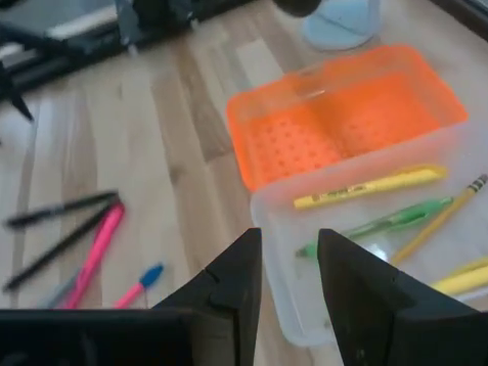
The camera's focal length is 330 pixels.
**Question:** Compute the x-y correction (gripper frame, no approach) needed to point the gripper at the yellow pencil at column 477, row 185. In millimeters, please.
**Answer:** right 178 mm and down 46 mm

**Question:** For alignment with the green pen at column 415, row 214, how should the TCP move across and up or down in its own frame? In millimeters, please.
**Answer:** right 122 mm and down 67 mm

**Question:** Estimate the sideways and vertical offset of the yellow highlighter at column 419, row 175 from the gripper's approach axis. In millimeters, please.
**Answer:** right 132 mm and down 41 mm

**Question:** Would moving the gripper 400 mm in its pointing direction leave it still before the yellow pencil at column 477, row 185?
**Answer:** no

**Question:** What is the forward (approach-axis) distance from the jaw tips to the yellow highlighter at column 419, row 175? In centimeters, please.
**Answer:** 18.5 cm

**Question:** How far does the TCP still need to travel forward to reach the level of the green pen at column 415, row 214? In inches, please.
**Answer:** 6.3 in

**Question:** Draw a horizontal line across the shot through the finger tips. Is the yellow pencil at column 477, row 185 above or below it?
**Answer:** above

